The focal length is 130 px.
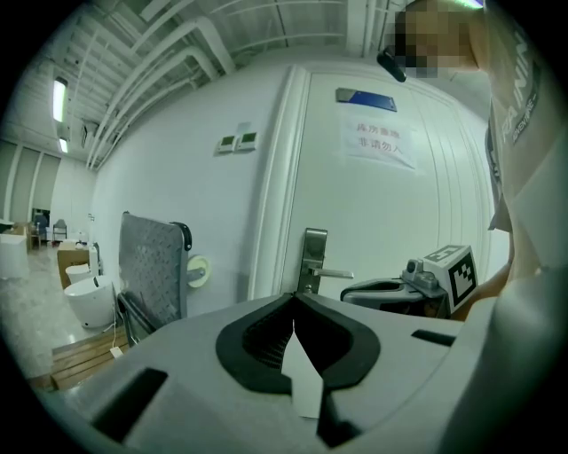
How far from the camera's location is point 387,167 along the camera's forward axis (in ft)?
1.311

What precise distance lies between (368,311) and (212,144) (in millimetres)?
799

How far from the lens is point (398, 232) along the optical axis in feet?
1.253

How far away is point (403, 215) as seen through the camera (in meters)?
0.380

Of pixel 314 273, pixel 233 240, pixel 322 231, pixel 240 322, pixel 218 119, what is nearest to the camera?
pixel 240 322

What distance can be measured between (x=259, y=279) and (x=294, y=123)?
2.033ft

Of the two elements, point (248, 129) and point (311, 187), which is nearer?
point (311, 187)

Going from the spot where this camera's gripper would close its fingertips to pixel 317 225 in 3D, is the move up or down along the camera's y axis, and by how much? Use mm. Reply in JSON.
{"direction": "up", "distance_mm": 57}

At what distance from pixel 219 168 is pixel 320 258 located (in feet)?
1.840

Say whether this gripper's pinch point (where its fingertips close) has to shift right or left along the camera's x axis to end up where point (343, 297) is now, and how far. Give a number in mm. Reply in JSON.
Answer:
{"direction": "right", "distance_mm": 68}

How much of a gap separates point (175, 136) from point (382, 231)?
1.272m

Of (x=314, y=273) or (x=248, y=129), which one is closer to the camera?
(x=314, y=273)

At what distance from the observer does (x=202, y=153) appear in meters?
0.566

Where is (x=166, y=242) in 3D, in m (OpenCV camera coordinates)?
(-0.373, 0.048, 0.330)

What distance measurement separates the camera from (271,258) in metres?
0.450

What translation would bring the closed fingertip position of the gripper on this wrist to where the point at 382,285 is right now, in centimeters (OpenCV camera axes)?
(14.8, 4.3, 7.4)

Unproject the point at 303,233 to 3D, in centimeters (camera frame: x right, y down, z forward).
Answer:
(5.3, 2.3, 44.8)

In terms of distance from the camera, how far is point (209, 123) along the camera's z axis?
0.583 m

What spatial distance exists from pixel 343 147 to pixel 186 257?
0.643m

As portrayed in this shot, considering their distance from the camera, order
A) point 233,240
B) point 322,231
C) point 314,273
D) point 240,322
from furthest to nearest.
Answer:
1. point 233,240
2. point 322,231
3. point 314,273
4. point 240,322

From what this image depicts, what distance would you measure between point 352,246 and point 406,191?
0.955 ft

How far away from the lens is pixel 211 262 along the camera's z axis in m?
0.508

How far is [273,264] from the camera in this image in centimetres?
45.1

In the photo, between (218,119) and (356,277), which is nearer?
(356,277)

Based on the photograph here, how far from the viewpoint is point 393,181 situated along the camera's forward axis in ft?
1.289

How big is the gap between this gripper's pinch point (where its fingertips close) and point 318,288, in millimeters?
356

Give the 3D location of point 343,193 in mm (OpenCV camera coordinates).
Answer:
(192, -113, 428)
